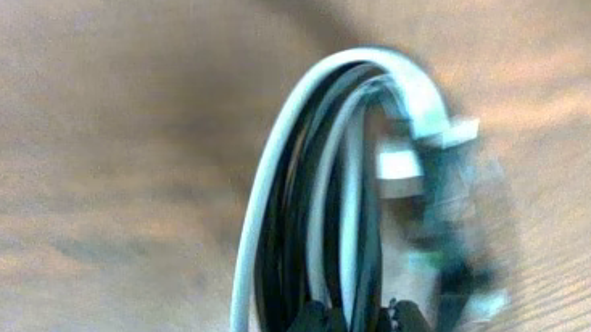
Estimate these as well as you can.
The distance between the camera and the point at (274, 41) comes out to 0.243m.
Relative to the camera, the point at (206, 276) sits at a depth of 0.221m.
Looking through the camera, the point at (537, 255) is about 0.238m away.
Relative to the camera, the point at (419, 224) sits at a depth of 0.234m.
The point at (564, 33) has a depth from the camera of 0.263m.
